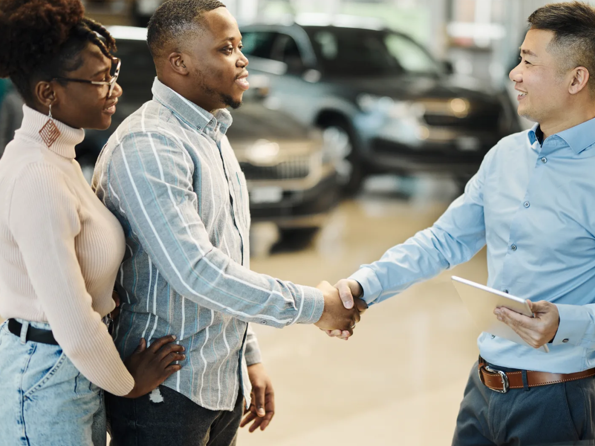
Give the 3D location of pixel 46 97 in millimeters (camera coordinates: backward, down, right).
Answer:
(-2003, -241, -481)

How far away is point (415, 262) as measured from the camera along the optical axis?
2.59 meters

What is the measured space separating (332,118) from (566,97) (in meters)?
8.33

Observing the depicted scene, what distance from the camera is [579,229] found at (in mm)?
2197

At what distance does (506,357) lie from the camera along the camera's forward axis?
2.31 metres

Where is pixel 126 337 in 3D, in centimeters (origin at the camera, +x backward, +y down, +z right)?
(-215, 24, -36)

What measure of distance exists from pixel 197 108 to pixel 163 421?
26.2 inches

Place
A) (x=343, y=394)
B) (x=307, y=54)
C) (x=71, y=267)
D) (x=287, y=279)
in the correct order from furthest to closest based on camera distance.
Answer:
(x=307, y=54) > (x=287, y=279) > (x=343, y=394) > (x=71, y=267)

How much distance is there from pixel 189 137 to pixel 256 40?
932cm

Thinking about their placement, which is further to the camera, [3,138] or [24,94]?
[3,138]

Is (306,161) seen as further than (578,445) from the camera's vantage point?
Yes

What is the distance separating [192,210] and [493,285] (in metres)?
0.75

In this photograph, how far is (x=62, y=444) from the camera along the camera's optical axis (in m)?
1.97

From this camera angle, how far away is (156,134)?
2.08 meters

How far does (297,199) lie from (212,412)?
19.1 feet

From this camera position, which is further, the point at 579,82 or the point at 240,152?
the point at 240,152

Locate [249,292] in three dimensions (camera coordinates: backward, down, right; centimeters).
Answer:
(-212, 14, -10)

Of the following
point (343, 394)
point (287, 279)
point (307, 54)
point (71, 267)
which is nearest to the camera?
point (71, 267)

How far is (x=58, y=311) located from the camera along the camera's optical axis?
1908 millimetres

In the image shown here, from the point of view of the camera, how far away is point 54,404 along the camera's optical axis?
197 cm

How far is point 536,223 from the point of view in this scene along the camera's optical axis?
7.35 ft

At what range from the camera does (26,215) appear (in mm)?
1897

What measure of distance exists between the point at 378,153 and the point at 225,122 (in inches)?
314
